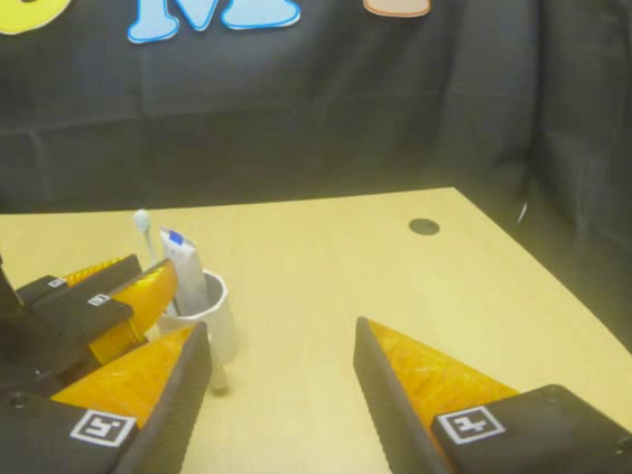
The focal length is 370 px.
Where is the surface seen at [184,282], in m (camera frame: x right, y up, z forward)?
(-0.110, -0.047, 0.290)

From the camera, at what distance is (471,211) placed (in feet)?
2.05

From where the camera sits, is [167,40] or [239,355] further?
[167,40]

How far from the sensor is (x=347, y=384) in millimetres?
330

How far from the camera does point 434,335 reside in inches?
14.99

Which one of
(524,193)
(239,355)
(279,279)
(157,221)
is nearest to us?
(239,355)

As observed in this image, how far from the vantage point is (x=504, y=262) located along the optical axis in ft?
1.60

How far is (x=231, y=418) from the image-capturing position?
291 mm

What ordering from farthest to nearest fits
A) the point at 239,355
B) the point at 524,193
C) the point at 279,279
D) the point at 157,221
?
the point at 524,193
the point at 157,221
the point at 279,279
the point at 239,355

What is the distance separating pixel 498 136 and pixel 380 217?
0.39m

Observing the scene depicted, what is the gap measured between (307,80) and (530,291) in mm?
583

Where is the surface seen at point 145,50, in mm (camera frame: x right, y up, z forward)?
(-339, 411, 569)

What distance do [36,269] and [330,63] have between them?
26.99 inches

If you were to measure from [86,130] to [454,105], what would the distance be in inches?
31.89

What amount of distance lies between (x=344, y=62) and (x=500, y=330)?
0.60m

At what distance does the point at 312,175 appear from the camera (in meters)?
0.77

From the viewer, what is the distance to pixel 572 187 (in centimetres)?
61.7

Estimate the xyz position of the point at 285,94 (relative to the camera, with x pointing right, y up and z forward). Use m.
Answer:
(-0.058, 0.317, 0.661)

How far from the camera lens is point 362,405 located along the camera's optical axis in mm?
307

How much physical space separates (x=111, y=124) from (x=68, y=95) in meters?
0.13

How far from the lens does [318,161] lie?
2.462 feet

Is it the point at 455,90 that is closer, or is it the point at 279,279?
the point at 279,279

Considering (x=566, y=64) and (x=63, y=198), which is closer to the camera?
(x=566, y=64)
